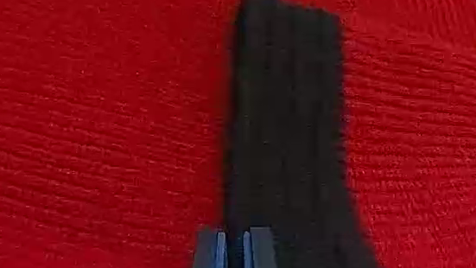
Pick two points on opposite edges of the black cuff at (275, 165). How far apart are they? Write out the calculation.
Actual span ≈ 3.8 cm
Edges: (223, 175), (345, 152)
Apparent span = √((345 - 223)² + (175 - 152)²) = 124 px
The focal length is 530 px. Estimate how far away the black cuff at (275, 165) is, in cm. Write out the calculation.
Depth = focal length · actual span / apparent span = 530 · 3.8 / 124 = 16.2 cm
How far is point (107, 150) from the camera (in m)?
0.147
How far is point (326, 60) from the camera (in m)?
0.175
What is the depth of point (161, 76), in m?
0.165
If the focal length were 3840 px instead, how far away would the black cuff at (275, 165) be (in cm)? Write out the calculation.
Depth = focal length · actual span / apparent span = 3840 · 3.8 / 124 = 117.7 cm
